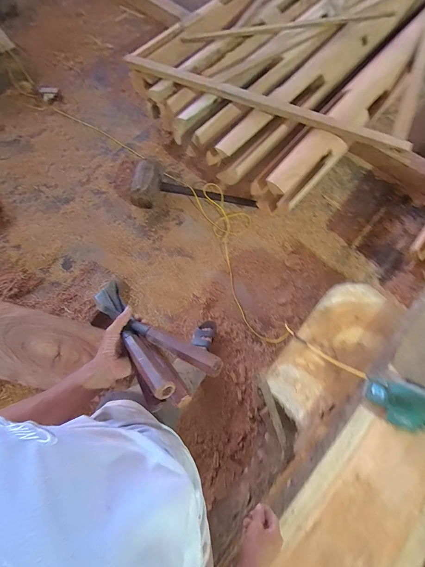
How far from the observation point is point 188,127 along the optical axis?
5.248 ft

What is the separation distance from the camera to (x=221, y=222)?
5.383 ft

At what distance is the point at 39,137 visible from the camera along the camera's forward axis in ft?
6.72

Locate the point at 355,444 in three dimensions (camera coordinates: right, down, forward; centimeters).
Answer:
(44.2, 49.7, 86.7)

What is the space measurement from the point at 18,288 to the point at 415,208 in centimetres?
233.8

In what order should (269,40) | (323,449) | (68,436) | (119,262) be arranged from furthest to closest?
(269,40) > (119,262) > (323,449) > (68,436)

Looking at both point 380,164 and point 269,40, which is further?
point 269,40

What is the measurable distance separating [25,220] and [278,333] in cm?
164.2

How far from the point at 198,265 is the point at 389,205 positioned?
1.24 metres

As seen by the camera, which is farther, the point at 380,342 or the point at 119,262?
the point at 119,262

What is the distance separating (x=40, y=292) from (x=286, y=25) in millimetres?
2276

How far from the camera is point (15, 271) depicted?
1.59 m

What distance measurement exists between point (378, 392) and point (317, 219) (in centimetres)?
105.8

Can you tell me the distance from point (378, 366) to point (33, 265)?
1744 mm

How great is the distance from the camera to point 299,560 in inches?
30.09

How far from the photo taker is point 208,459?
3.967 feet

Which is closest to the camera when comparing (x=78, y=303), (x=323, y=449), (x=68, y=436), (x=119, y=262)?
(x=68, y=436)

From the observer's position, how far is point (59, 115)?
2033 mm

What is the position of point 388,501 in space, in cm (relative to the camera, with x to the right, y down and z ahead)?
(50.9, 63.1, 80.9)

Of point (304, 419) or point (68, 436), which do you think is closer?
point (68, 436)

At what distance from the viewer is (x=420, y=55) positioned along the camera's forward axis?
5.528 feet

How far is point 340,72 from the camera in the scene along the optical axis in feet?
5.71

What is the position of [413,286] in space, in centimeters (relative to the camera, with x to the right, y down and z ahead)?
(105.1, 1.8, 146.5)
